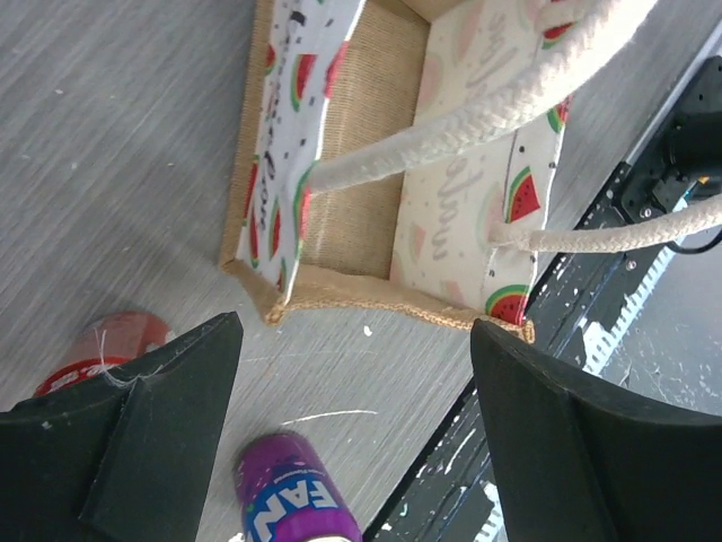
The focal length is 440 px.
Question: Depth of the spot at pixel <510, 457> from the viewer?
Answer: About 11.0 centimeters

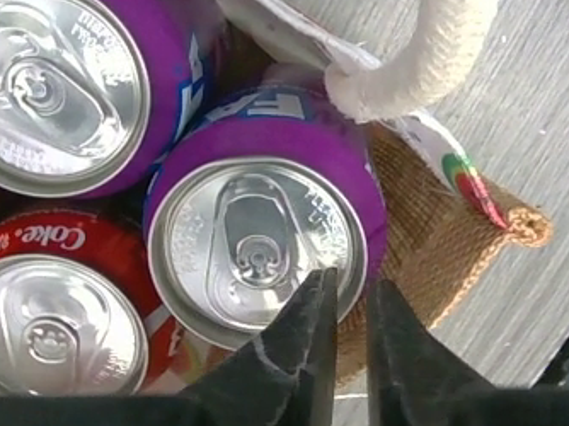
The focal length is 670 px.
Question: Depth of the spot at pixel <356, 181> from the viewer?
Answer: About 16.1 centimeters

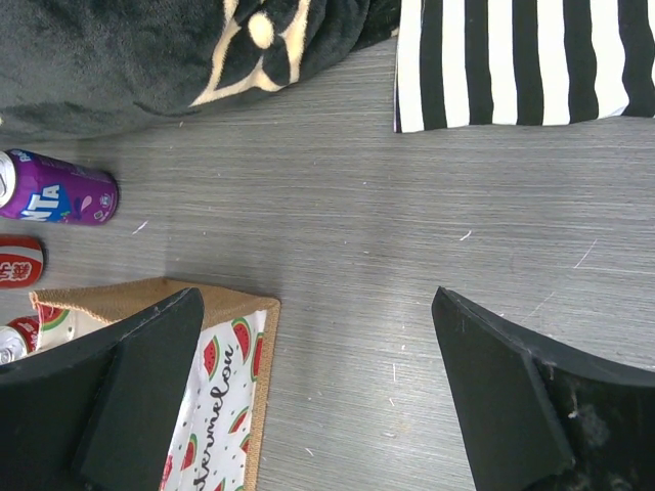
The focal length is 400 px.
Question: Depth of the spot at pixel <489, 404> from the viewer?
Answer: About 10.2 centimeters

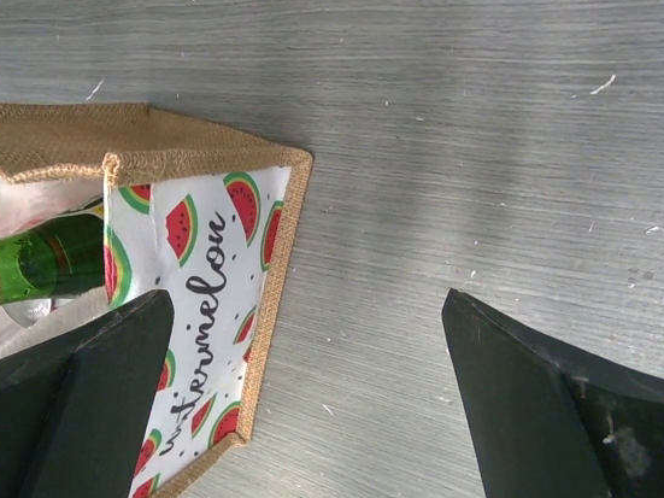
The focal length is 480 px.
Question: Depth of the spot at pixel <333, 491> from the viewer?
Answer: About 33.4 centimeters

